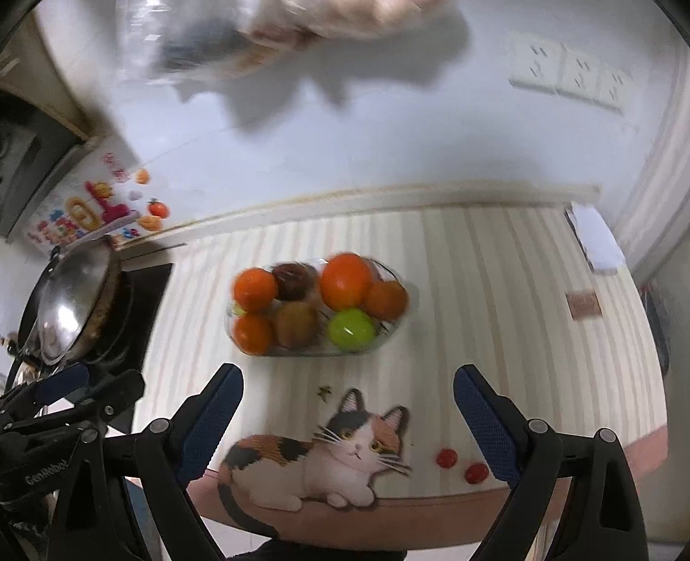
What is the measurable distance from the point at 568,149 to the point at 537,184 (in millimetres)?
105

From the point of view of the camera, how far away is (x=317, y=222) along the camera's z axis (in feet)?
1.748

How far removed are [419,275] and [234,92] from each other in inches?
15.81

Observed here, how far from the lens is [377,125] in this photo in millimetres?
380

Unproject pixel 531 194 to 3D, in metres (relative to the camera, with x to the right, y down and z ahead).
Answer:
(0.361, -0.171, 0.442)

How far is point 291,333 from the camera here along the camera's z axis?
0.357 metres

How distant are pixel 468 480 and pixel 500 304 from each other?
10.00 inches

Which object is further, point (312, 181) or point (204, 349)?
point (312, 181)

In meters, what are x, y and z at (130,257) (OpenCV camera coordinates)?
(-0.619, -0.072, 0.638)

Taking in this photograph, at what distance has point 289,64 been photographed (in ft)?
0.958

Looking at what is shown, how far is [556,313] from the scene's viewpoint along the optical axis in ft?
1.129

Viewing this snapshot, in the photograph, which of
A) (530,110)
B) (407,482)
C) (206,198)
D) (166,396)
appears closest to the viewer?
(407,482)

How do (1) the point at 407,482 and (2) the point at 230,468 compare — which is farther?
(2) the point at 230,468

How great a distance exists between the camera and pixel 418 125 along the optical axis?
14.67 inches

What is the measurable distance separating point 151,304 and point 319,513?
527 millimetres

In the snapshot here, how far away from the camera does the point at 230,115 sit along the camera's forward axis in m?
0.355

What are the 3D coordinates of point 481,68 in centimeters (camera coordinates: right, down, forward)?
(18.7, -29.6, 27.2)

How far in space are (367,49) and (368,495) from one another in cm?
56.8

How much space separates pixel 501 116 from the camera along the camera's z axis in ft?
1.091

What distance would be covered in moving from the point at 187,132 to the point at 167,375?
430 millimetres

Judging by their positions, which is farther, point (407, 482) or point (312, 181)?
point (312, 181)

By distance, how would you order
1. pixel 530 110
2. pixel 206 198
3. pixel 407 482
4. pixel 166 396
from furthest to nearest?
pixel 206 198 → pixel 166 396 → pixel 530 110 → pixel 407 482

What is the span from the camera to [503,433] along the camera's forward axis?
0.065m
